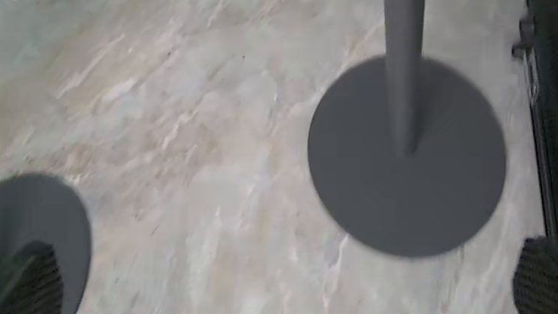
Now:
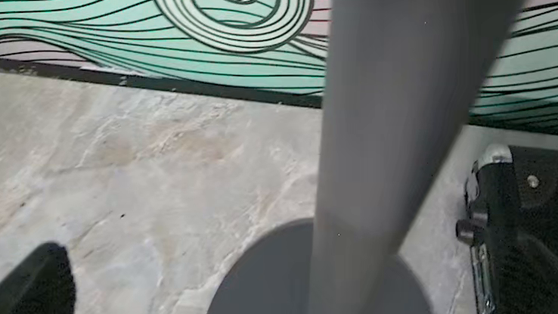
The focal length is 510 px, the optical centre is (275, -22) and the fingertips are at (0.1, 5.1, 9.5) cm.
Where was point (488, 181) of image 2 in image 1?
[535, 3]
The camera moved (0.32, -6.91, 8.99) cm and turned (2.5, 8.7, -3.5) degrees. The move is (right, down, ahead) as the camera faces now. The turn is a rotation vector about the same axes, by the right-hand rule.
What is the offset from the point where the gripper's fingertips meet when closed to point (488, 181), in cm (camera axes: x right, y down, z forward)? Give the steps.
Match in image 1: (535, 3)
Lens distortion: small, but non-square pixels can throw off triangulation
Estimated depth ≈ 29.8 cm
Right of the camera ≈ 12.4 cm
Down from the camera ≈ 11.1 cm
Offset = (right, down, depth) - fingertips = (12.4, 11.1, 29.8) - (0.1, 5.1, 9.5) = (12.3, 6.0, 20.3) cm
Between the fingers? no
